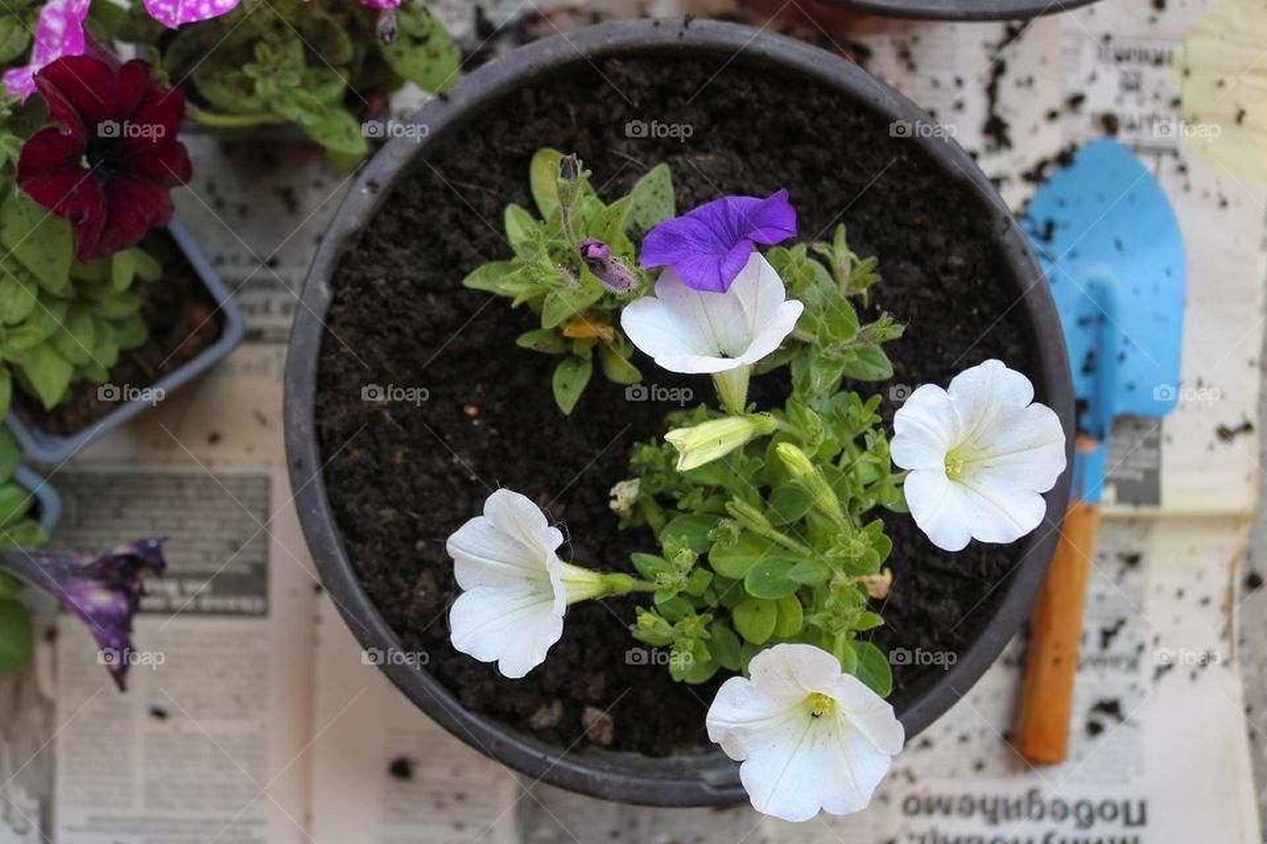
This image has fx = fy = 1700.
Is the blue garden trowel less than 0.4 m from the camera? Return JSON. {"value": false}
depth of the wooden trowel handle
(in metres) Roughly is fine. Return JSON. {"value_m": 0.72}
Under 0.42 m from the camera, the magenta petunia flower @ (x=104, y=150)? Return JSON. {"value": false}
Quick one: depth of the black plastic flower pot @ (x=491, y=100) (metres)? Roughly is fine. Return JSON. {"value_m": 0.62}
